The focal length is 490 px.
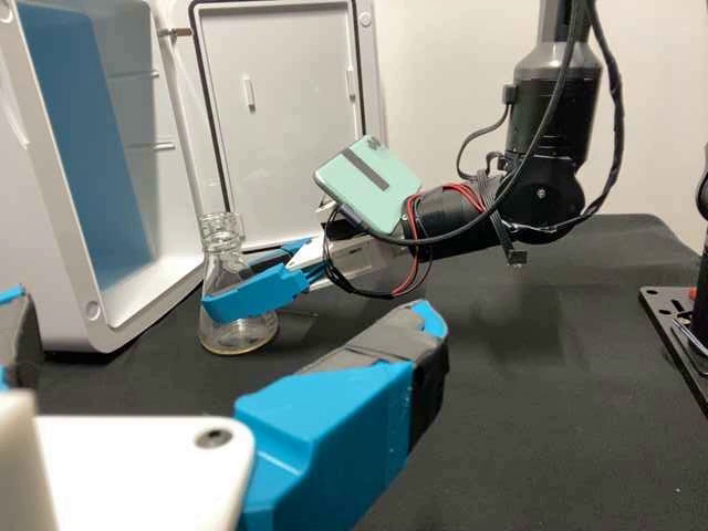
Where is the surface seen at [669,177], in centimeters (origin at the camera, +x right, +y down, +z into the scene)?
(46.1, -13.0, 72.6)

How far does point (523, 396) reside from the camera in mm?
364

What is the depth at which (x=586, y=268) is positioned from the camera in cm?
57.2

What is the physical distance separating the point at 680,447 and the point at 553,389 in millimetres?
83

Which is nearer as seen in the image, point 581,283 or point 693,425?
point 693,425

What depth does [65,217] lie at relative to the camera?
416 mm

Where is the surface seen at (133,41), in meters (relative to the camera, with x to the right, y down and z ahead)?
(-0.246, -0.255, 0.567)

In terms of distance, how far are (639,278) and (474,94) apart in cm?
35.6

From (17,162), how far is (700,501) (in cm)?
50.6

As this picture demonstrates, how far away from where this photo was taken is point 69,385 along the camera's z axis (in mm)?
440

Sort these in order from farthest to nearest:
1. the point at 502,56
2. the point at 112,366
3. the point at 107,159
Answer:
1. the point at 502,56
2. the point at 107,159
3. the point at 112,366

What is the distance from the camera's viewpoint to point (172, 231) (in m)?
0.65

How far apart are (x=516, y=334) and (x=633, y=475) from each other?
17.0 cm

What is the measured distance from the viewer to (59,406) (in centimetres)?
41.2

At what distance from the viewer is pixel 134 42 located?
0.57m

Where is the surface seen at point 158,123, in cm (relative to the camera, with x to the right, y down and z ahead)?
(-23.1, -17.3, 60.0)

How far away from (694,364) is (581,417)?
0.10 m

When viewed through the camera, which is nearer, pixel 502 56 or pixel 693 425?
pixel 693 425

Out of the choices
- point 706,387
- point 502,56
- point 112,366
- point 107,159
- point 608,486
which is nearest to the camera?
point 608,486

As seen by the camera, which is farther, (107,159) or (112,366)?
(107,159)

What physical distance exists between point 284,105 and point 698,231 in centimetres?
63.2

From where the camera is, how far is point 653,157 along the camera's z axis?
0.72 m

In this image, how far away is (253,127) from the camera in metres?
0.63
